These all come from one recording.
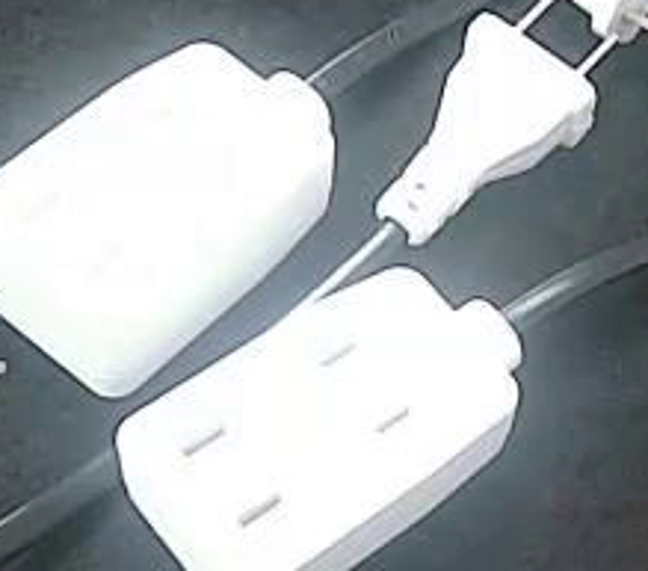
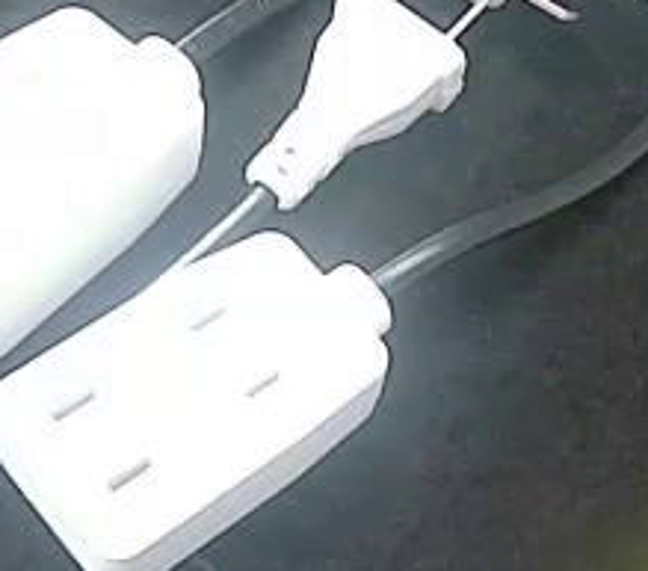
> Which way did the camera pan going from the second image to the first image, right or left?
Left.
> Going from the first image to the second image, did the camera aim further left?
No.
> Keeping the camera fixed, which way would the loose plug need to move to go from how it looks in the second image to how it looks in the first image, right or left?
Right.
